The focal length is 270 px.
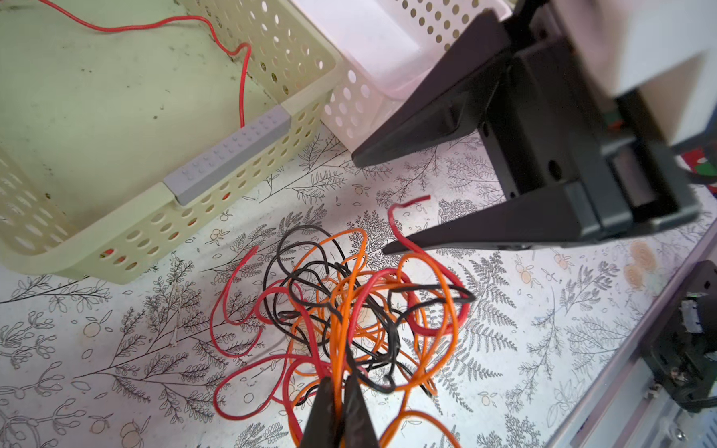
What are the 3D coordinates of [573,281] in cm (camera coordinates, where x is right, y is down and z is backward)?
(23.4, 6.0, -30.9)

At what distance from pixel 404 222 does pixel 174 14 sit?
30.0cm

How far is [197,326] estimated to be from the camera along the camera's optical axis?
0.594ft

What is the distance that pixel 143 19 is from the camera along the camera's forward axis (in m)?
0.25

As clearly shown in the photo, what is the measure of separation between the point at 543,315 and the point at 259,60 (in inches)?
14.17

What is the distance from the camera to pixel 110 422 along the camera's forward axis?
5.84 inches

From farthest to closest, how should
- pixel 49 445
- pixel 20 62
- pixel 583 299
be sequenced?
pixel 583 299
pixel 20 62
pixel 49 445

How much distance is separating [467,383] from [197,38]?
39.3cm

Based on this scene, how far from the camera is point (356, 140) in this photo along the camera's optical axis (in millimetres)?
257

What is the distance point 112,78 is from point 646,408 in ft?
1.89

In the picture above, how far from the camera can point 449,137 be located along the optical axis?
0.17 metres

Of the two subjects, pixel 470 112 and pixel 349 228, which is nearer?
pixel 470 112

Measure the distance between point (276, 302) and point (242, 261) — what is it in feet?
0.13

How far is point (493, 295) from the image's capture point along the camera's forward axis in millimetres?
270

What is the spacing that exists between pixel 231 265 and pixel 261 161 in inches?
3.12

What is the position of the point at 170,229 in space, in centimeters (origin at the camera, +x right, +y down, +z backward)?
(-12.3, 0.4, -16.6)

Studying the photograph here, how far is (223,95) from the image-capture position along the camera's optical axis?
249 millimetres

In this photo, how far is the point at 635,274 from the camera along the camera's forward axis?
1.126 feet

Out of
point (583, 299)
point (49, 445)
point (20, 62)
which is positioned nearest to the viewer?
point (49, 445)

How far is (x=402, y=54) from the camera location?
0.35 metres

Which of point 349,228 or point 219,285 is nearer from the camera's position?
point 219,285

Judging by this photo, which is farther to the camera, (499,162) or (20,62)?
(20,62)

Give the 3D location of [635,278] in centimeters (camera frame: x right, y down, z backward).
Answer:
(32.6, 6.1, -34.0)
